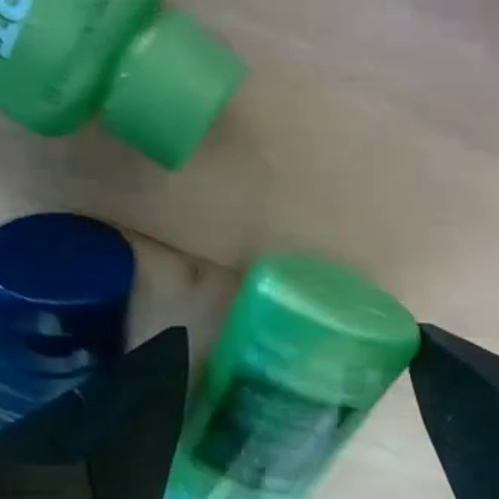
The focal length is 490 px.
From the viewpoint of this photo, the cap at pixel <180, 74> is 2.9 in away.
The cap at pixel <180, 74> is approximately 0.6 in in width.
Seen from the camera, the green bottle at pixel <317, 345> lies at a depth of 3.5 in.
